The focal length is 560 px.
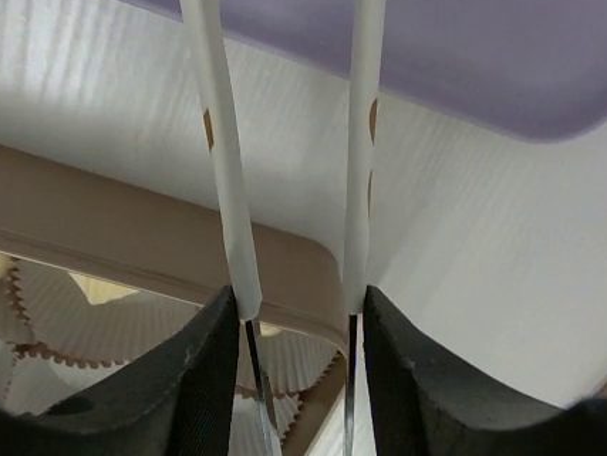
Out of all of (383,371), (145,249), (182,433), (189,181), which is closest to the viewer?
(182,433)

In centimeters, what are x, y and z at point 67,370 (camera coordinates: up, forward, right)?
(-6.7, 26.2, -11.1)

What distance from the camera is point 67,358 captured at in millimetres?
228

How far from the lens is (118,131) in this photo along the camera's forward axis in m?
0.212

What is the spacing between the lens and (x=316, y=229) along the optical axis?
24.1 centimetres

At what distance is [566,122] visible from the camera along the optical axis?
213mm

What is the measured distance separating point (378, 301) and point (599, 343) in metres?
0.214

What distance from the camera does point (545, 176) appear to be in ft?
0.766

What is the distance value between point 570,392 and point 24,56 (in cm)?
31.1

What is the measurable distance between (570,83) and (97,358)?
0.219m

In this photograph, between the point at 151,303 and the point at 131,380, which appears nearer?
the point at 131,380

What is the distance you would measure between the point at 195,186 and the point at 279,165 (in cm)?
3.6

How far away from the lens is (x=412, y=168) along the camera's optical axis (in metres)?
0.228

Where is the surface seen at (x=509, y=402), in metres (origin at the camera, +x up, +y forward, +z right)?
(-0.023, 0.073, 0.027)

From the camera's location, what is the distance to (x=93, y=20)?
191mm

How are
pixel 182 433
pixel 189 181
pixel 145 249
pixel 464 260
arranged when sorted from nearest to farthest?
pixel 182 433 → pixel 145 249 → pixel 189 181 → pixel 464 260

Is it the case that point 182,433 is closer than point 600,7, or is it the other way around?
point 182,433

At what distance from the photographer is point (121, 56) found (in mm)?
198

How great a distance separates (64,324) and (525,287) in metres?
0.208

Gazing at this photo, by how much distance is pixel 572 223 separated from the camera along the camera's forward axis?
24.7 cm

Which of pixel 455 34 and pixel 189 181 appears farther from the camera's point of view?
pixel 189 181

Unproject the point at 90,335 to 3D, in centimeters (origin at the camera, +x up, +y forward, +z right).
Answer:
(-4.5, 23.2, -8.9)

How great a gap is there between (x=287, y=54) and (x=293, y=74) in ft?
0.057
